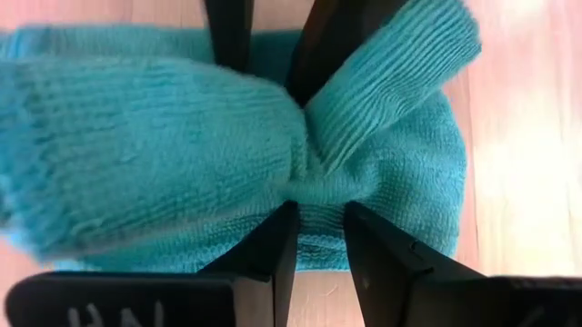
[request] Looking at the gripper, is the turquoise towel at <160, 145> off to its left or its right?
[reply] Left.
